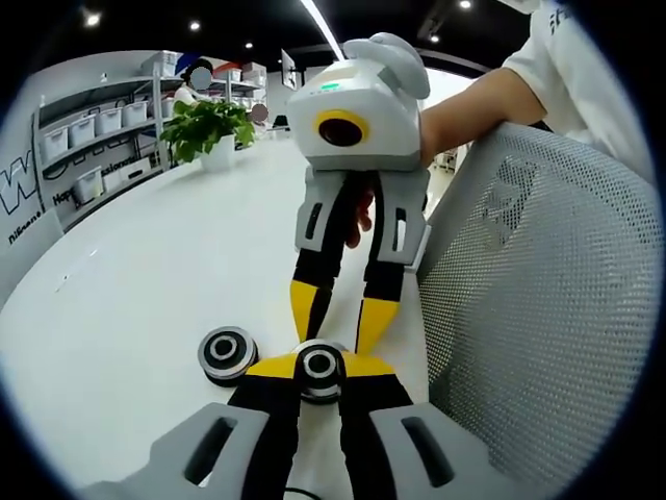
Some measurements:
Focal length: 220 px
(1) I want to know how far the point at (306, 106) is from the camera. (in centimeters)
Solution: 9.0
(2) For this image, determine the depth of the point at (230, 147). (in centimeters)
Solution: 67.8
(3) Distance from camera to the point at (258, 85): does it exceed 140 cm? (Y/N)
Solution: Y.
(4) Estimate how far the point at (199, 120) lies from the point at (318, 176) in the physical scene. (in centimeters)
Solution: 69.0
